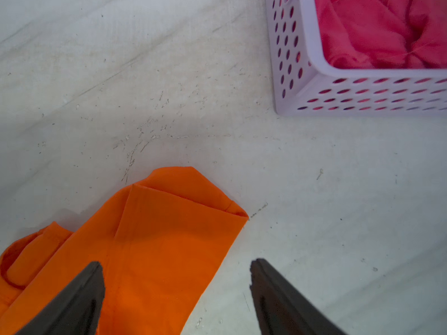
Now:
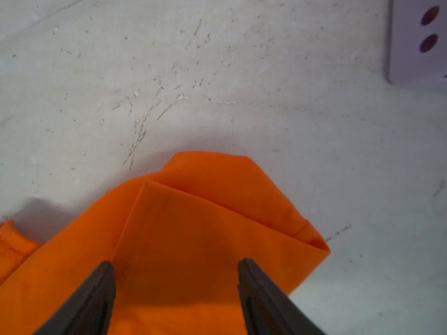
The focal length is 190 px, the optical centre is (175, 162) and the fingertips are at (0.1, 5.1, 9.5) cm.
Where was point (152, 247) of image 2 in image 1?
[139, 222]
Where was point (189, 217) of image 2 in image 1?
[159, 202]
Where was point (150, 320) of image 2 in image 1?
[142, 274]
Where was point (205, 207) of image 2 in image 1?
[167, 196]
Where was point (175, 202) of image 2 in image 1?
[151, 196]
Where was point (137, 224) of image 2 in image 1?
[129, 209]
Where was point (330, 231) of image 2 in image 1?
[255, 209]
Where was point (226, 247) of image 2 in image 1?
[182, 219]
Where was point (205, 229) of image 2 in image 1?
[169, 209]
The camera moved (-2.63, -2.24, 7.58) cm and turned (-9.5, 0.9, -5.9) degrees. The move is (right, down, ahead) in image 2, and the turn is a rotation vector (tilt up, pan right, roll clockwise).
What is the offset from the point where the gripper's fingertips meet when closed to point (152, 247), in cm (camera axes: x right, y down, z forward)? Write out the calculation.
In image 1: (139, 222)
Lens distortion: small
Without the rotation = (139, 222) rotated by (9.5, -0.9, 5.9) degrees = (133, 185)
Shift in y = 185 - 247 = -62 px
Pixels from centre = 185 - 162 = 23 px
Depth = (focal length * move down - pixels from centre * move ahead) / shift = (190 * (-2.24) - 23 * 7.58) / (-62) = (-425.6 - 174.34) / (-62) = -599.94 / (-62) = 9.7 cm
Right of the camera ~ -1.2 cm
Down from the camera ~ 4.1 cm
From the fingertips = (right, down, depth) - fingertips = (-1.2, 4.1, 9.7) - (0.1, 5.1, 9.5) = (-1.3, -1.0, 0.2) cm
If I closed now, would that point be between the fingertips? maybe
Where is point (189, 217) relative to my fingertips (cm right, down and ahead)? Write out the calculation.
In image 1: (159, 202)
Lens distortion: small
Without the rotation = (159, 202) rotated by (9.5, -0.9, 5.9) degrees = (154, 168)
Shift in y = 168 - 217 = -49 px
Pixels from centre = 168 - 162 = 6 px
Depth = (focal length * move down - pixels from centre * move ahead) / shift = (190 * (-2.24) - 6 * 7.58) / (-49) = (-425.6 - 45.48) / (-49) = -471.08 / (-49) = 9.6 cm
Right of the camera ~ 0.7 cm
Down from the camera ~ 2.6 cm
From the fingertips = (right, down, depth) - fingertips = (0.7, 2.6, 9.6) - (0.1, 5.1, 9.5) = (0.6, -2.5, 0.1) cm
If I closed now, would that point be between the fingertips? no
